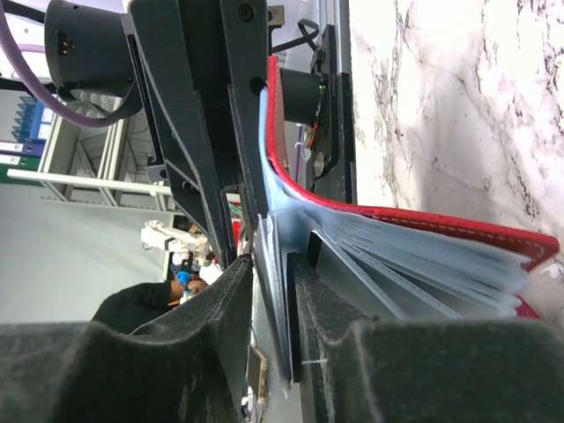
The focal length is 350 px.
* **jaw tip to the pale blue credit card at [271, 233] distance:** 18 mm
